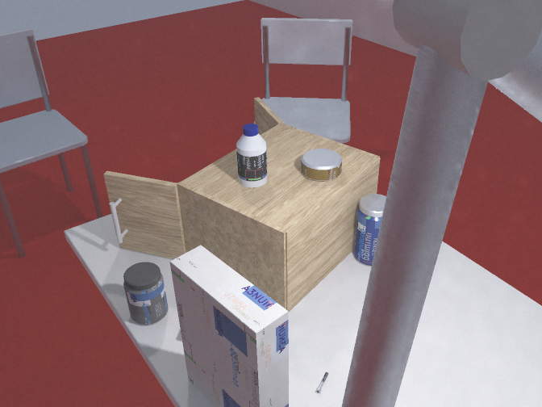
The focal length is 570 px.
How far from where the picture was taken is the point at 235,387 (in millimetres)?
865

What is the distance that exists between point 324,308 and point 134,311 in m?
0.376

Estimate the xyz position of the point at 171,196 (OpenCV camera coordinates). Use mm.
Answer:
(-206, -14, 1187)

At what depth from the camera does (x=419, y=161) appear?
458 mm

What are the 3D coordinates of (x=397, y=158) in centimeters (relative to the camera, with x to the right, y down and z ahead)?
(10.7, -3.8, 47.9)

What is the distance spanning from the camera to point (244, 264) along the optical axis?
115.4 centimetres

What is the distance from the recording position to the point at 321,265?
1195 mm

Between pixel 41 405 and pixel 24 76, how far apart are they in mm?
1478

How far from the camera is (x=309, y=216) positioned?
3.533 feet

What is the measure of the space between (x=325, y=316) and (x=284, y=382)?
30.9cm

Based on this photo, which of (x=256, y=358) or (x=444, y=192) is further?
(x=256, y=358)

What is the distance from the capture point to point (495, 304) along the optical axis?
1152mm

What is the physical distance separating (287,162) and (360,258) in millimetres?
265

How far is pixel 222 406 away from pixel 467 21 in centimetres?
75.7

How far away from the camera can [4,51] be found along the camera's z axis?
252.1 centimetres

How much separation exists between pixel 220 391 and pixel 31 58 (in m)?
2.185

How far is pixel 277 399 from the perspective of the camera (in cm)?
85.0

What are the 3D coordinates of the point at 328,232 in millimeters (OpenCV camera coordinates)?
(119, 59, 1168)

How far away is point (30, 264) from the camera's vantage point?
8.305 ft
